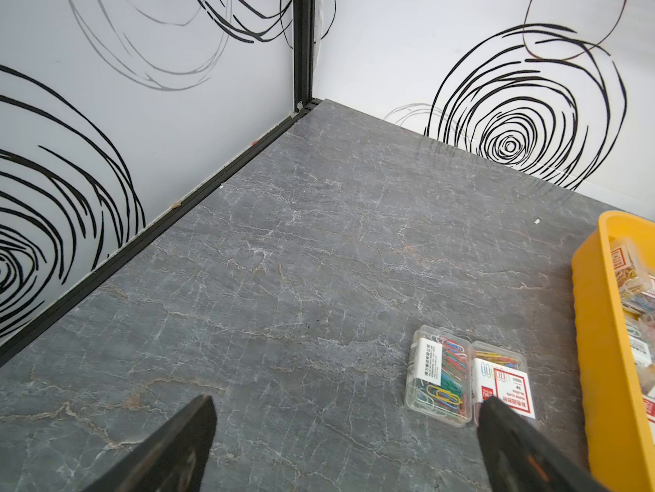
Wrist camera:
The fingertips would draw even with the shallow yellow plastic tray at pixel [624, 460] after a forward move of 45 millimeters.
Getting the TCP in line with the shallow yellow plastic tray takes 192 millimeters to the right and 120 millimeters down.
